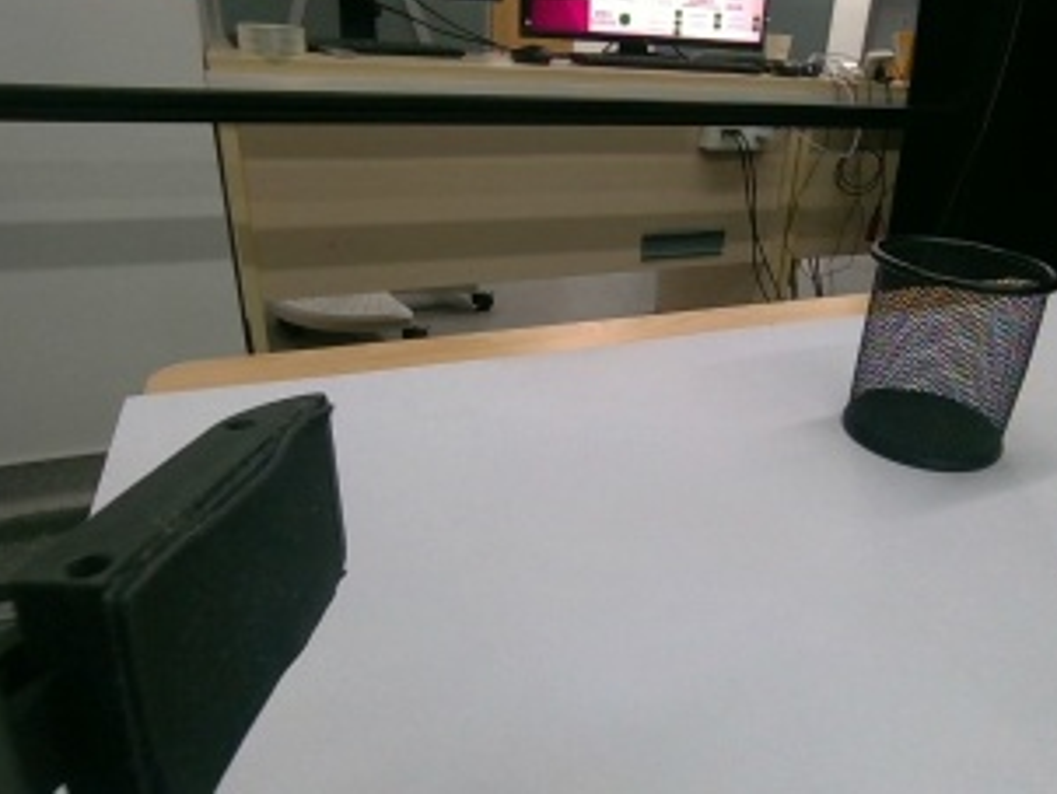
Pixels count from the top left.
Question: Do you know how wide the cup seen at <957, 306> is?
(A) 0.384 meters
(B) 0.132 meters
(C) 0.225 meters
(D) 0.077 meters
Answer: D

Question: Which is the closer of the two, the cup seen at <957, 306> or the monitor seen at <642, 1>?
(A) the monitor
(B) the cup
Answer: B

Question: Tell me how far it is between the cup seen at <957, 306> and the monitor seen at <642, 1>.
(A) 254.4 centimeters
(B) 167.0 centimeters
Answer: B

